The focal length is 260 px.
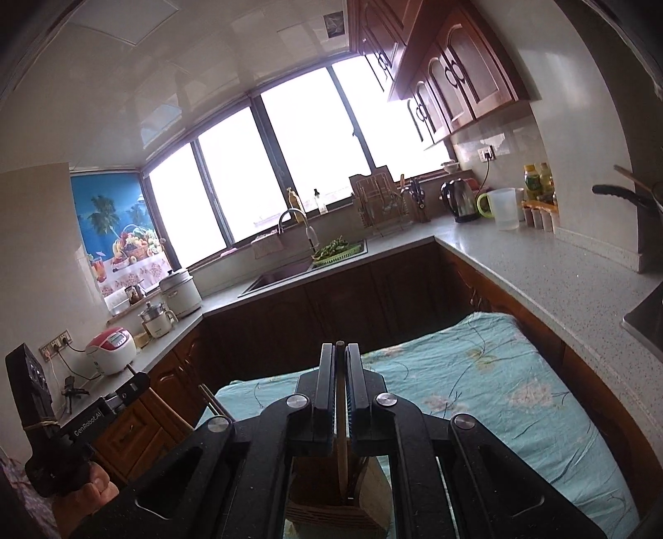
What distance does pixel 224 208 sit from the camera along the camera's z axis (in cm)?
193.9

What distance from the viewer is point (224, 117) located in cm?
163.1

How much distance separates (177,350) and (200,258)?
3.884 ft

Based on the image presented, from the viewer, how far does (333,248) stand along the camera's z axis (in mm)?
1417

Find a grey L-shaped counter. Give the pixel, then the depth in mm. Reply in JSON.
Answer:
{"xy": [538, 270], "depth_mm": 495}

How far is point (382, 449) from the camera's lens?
0.07 m

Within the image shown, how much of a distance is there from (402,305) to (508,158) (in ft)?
3.22

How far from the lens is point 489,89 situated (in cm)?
54.7

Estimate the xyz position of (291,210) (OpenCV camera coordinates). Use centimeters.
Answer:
(-29.8, -49.0, 163.5)

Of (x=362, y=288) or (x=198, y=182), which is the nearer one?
(x=362, y=288)

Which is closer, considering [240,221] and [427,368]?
[427,368]

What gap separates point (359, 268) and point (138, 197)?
2.14 metres

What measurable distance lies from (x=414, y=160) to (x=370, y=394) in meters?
1.95

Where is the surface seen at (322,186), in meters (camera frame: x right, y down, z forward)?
(-0.106, -0.729, 1.810)

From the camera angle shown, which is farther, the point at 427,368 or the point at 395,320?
the point at 395,320

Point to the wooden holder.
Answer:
(331, 508)

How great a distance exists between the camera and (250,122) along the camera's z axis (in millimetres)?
1674

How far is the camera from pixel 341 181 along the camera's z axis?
5.874 feet

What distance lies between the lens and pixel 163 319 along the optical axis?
1.28 metres
